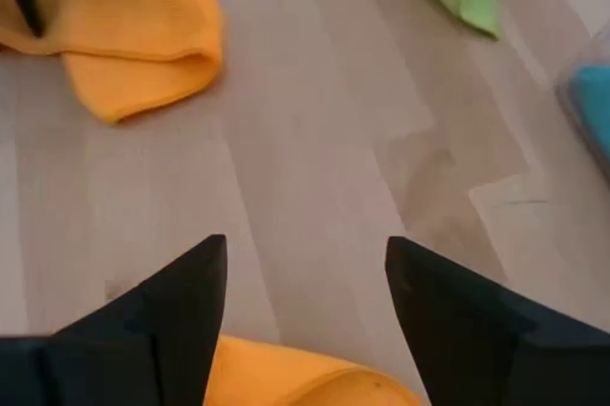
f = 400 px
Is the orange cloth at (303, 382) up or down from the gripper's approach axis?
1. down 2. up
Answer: 1
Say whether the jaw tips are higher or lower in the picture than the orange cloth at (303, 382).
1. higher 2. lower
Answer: 1
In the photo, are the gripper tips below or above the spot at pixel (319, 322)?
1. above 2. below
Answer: 1
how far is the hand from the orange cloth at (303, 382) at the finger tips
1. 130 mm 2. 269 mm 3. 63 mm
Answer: 1
